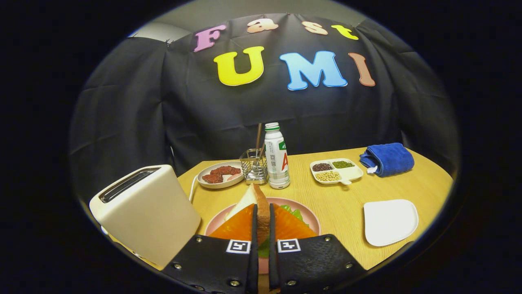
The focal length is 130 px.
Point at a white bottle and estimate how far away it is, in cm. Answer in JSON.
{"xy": [277, 157], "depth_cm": 34.4}
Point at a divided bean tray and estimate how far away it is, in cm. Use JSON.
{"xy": [336, 170], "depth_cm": 37.3}
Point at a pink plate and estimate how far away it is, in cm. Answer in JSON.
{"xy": [310, 218], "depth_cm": 20.8}
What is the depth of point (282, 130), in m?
0.717
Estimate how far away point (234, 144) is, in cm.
77.2
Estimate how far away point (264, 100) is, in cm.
68.2
